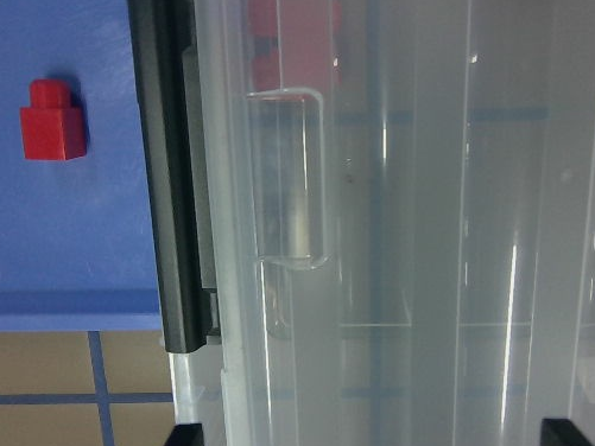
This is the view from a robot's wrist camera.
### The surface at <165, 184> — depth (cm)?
25.9 centimetres

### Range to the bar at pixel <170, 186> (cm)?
25.9 centimetres

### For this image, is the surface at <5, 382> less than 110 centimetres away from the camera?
yes

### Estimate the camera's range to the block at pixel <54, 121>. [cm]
41.5 centimetres

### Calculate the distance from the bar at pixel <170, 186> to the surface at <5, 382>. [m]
0.357 metres

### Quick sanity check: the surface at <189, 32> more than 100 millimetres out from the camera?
yes

